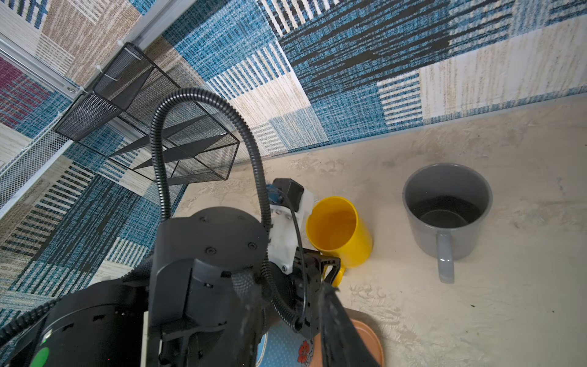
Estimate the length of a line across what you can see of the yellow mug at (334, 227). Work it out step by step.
Actual size ≈ 11.0 cm
Opposite edges: (320, 201), (355, 266)
Size in the image = √((355 − 320)² + (266 − 201)²) = 74 px
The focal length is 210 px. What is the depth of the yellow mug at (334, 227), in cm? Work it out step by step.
Distance = focal length × actual size ÷ size in the image = 210 × 11.0 ÷ 74 = 31.2 cm
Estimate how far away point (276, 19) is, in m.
0.350
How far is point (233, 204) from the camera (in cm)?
60.6
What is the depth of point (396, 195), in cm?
37.3
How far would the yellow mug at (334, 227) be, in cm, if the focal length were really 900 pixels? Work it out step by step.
Distance = focal length × actual size ÷ size in the image = 900 × 11.0 ÷ 74 = 133.8 cm
